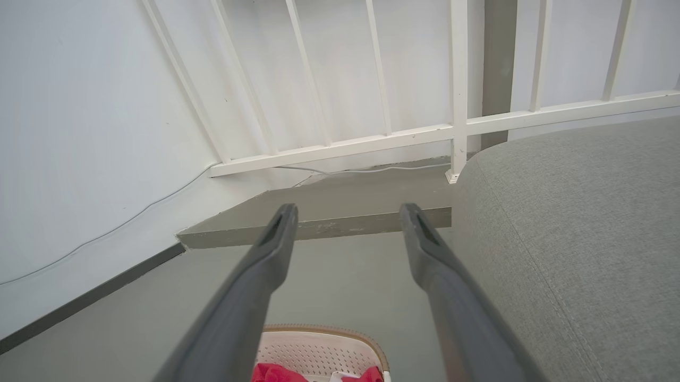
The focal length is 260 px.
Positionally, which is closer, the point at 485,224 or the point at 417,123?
the point at 485,224

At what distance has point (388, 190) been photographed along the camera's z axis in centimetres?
88.4

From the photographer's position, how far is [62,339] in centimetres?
72.8

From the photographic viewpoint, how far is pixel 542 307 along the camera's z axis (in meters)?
0.231

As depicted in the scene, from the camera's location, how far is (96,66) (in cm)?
68.2

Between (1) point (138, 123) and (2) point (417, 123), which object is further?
(2) point (417, 123)

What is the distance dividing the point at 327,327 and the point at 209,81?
83.9cm

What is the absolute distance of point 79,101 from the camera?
2.243 ft

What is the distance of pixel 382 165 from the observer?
1061 millimetres

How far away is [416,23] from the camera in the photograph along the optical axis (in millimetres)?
832

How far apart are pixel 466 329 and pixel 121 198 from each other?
3.462 feet

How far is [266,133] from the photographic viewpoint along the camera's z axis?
0.852 metres

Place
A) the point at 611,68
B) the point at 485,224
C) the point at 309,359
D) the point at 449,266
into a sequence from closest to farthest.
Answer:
the point at 449,266, the point at 485,224, the point at 309,359, the point at 611,68

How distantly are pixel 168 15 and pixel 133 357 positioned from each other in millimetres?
944

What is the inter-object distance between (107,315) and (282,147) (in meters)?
0.816

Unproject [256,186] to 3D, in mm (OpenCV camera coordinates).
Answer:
(-356, -13, 1076)

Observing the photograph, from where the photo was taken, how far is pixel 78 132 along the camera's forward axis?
70.3 centimetres

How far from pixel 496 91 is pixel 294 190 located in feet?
2.656

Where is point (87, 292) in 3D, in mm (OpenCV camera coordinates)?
(-857, 346, 830)

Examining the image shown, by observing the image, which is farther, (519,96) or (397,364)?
(519,96)

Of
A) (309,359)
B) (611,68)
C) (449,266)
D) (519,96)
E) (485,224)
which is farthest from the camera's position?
(519,96)

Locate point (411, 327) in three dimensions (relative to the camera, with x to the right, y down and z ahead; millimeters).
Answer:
(145, 289, 540)

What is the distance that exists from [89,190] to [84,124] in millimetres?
199
